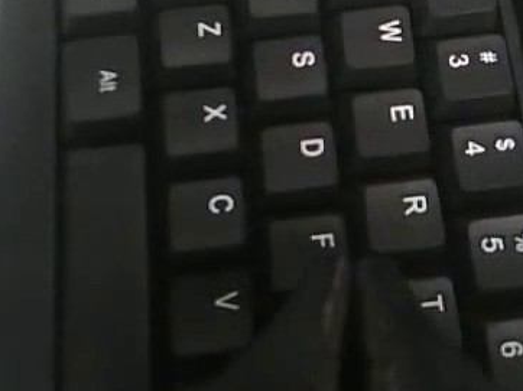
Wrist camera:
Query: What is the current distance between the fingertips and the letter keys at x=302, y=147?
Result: Approx. 4.0 cm.
